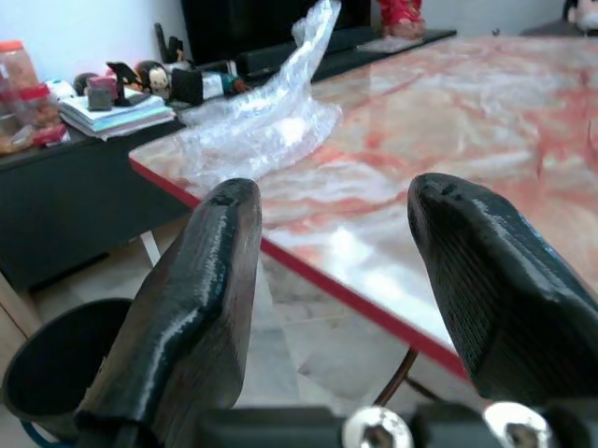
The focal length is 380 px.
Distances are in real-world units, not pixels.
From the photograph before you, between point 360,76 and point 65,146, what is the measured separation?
2.515 feet

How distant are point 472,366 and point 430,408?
1.01 inches

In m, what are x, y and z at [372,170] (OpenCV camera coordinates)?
(0.073, -0.048, 0.362)

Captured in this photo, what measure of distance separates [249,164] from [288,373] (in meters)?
0.789

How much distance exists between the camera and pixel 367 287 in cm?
23.2

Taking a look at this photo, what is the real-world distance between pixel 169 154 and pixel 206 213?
414mm

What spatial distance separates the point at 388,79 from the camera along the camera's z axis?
642mm

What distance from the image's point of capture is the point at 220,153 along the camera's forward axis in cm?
35.2

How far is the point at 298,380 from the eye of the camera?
3.209 feet

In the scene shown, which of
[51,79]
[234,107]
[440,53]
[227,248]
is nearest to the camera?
[227,248]

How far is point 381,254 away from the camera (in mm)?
257

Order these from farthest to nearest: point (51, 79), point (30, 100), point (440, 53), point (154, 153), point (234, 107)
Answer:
1. point (51, 79)
2. point (30, 100)
3. point (440, 53)
4. point (154, 153)
5. point (234, 107)

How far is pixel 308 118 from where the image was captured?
37.7cm

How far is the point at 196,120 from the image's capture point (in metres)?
0.350

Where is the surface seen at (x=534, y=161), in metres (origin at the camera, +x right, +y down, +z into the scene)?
(0.222, -0.055, 0.348)

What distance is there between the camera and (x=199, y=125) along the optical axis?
0.351m

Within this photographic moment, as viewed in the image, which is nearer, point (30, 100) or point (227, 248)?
point (227, 248)

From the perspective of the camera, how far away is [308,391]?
3.109 ft

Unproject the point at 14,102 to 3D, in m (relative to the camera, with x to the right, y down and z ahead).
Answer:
(-0.714, -0.303, 0.970)

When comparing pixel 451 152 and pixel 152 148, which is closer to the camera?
pixel 451 152

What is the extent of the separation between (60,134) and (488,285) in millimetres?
1174

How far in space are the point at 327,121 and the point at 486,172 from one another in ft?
0.550

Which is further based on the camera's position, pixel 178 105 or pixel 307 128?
pixel 178 105
